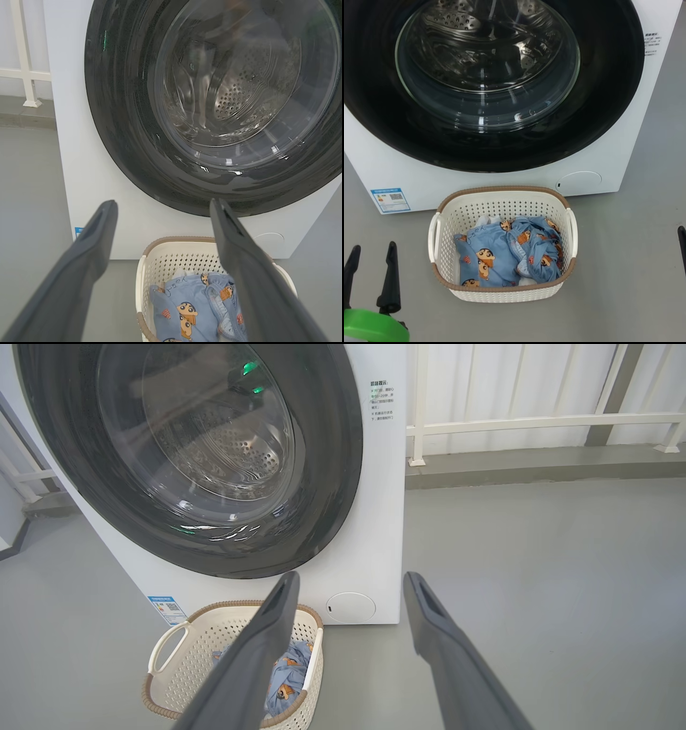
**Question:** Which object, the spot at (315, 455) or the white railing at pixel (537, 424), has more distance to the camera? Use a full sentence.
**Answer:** Between the spot at (315, 455) and the white railing at pixel (537, 424), the object deeper in the scene is the white railing at pixel (537, 424).

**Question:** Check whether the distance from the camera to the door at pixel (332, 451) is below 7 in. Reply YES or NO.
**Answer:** NO

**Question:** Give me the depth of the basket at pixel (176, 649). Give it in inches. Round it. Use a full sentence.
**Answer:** The basket at pixel (176, 649) is at a depth of 18 in.

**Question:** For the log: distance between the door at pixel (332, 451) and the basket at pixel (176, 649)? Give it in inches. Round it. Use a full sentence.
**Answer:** Going straight from the door at pixel (332, 451) to the basket at pixel (176, 649) covers 18 in.

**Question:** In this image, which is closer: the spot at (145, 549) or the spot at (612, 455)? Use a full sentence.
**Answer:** In the comparison between the spot at (145, 549) and the spot at (612, 455), the closer to the camera is the spot at (145, 549).

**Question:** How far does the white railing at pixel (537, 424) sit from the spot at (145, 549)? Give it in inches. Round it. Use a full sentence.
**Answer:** The actual distance between the spot at (145, 549) and the white railing at pixel (537, 424) is close to 52 in.

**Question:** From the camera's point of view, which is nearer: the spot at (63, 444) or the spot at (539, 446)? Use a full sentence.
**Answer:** Comparing the spot at (63, 444) and the spot at (539, 446), the smaller distance from the camera belongs to the spot at (63, 444).

